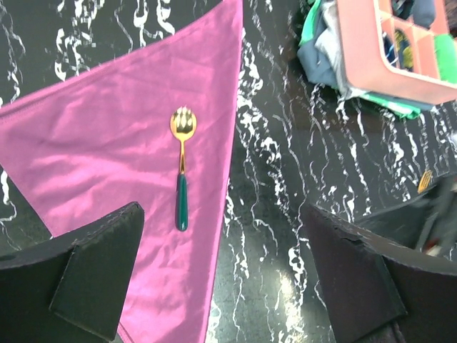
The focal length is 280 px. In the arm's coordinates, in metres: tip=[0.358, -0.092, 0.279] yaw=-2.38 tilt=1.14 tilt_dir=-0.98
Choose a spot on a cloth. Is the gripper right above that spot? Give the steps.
Cloth: pixel (89, 146)
Going straight down, the gripper lands at: (161, 231)
Gap right in the picture ≈ -0.106 m
Gap up in the picture ≈ 0.112 m
Picture right, in the arm's axes = (cos(yaw), sin(yaw)) = (cos(-2.38), sin(-2.38)) = (-0.724, -0.690)
Picture up, in the arm's axes = (-sin(yaw), cos(yaw)) = (0.690, -0.724)
Move = gap right × picture right + gap up × picture up = -0.106 × (-0.724, -0.690) + 0.112 × (0.690, -0.724) = (0.154, -0.008) m
Goal = tip + move = (0.358, -0.092) + (0.154, -0.008) = (0.512, -0.100) m
Length of the move = √(0.154² + (-0.008)²) = 0.154 m
Lined up (within 0.02 m)? 0.154 ≥ 0.02, so no
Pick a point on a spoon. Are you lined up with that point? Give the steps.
Spoon: pixel (183, 121)
Going straight down, the gripper lands at: (161, 231)
Gap right in the picture ≈ 0.020 m
Gap up in the picture ≈ 0.166 m
Picture right, in the arm's axes = (cos(yaw), sin(yaw)) = (cos(-2.38), sin(-2.38)) = (-0.724, -0.690)
Picture up, in the arm's axes = (-sin(yaw), cos(yaw)) = (0.690, -0.724)
Move = gap right × picture right + gap up × picture up = 0.020 × (-0.724, -0.690) + 0.166 × (0.690, -0.724) = (0.100, -0.134) m
Goal = tip + move = (0.358, -0.092) + (0.100, -0.134) = (0.458, -0.226) m
Length of the move = √(0.100² + (-0.134)²) = 0.167 m
Lined up (within 0.02 m)? 0.167 ≥ 0.02, so no
